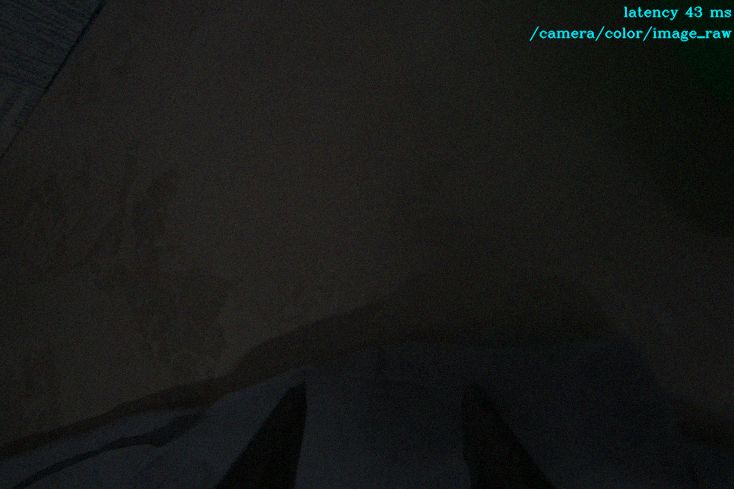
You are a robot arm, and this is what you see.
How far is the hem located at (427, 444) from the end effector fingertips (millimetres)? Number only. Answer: 48
